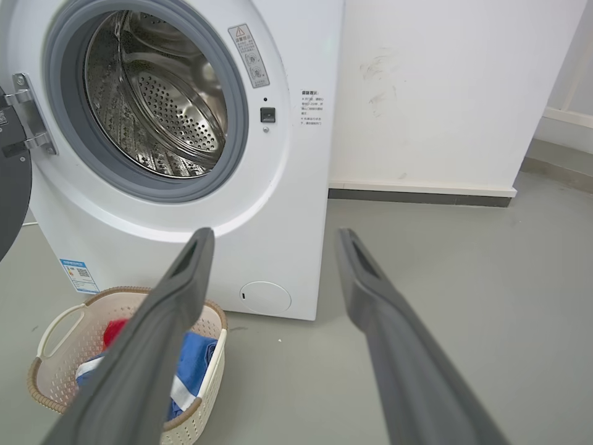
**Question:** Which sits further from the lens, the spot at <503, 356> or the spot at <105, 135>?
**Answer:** the spot at <503, 356>

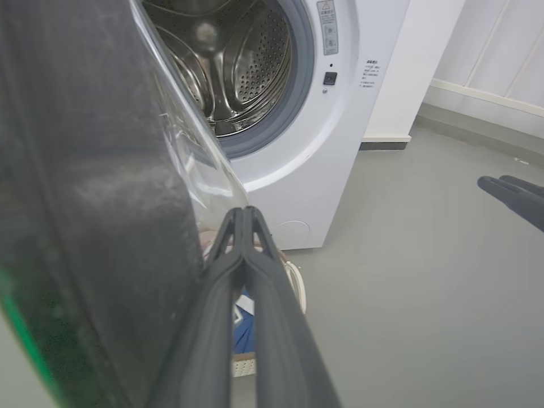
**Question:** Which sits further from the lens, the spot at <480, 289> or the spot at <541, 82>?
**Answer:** the spot at <541, 82>

